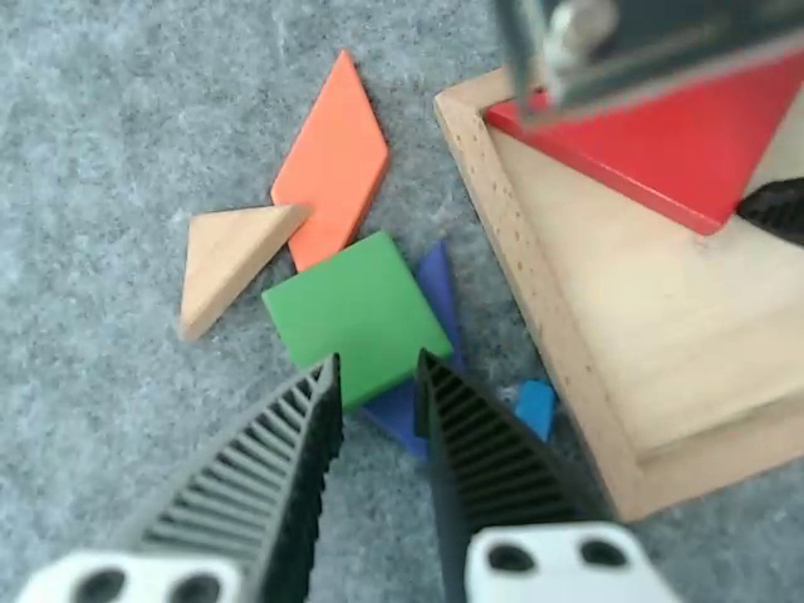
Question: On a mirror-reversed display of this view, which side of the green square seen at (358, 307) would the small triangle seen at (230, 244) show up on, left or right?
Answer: right

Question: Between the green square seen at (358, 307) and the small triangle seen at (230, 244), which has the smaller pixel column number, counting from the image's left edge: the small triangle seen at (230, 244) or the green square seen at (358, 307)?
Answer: the small triangle

